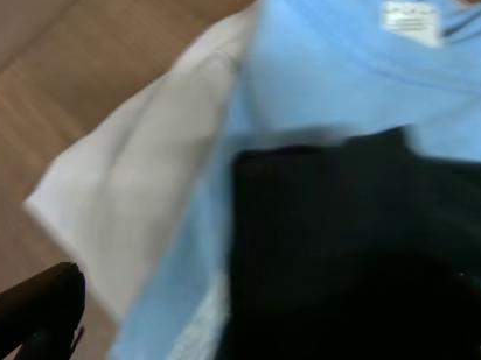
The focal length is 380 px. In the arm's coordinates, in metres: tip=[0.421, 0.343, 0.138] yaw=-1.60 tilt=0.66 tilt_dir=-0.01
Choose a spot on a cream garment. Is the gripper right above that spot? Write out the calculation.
Cream garment: at (107, 200)
Where the gripper would land: (266, 265)
Gap right in the image ≈ -0.081 m
Gap up in the image ≈ 0.028 m
Image right, in the arm's axes = (cos(yaw), sin(yaw)) = (cos(-1.60), sin(-1.60)) = (-0.029, -1.000)
Image up, in the arm's axes = (-sin(yaw), cos(yaw)) = (1.000, -0.029)
Move = gap right * image right + gap up * image up = -0.081 * (-0.029, -1.000) + 0.028 * (1.000, -0.029) = (0.030, 0.080) m
Target = tip + move = (0.421, 0.343) + (0.030, 0.080) = (0.451, 0.423) m
Length of the move = sqrt(0.030^2 + 0.080^2) = 0.085 m
Lined up (within 0.02 m)? 0.085 >= 0.02, so no
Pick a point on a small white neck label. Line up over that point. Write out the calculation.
Small white neck label: at (411, 18)
Where the gripper would land: (266, 265)
Gap right in the image ≈ 0.068 m
Gap up in the image ≈ 0.113 m
Image right, in the arm's axes = (cos(yaw), sin(yaw)) = (cos(-1.60), sin(-1.60)) = (-0.029, -1.000)
Image up, in the arm's axes = (-sin(yaw), cos(yaw)) = (1.000, -0.029)
Move = gap right * image right + gap up * image up = 0.068 * (-0.029, -1.000) + 0.113 * (1.000, -0.029) = (0.111, -0.071) m
Target = tip + move = (0.421, 0.343) + (0.111, -0.071) = (0.532, 0.272) m
Length of the move = sqrt(0.111^2 + (-0.071)^2) = 0.132 m
Lined up already (within 0.02 m)? 0.132 >= 0.02, so no
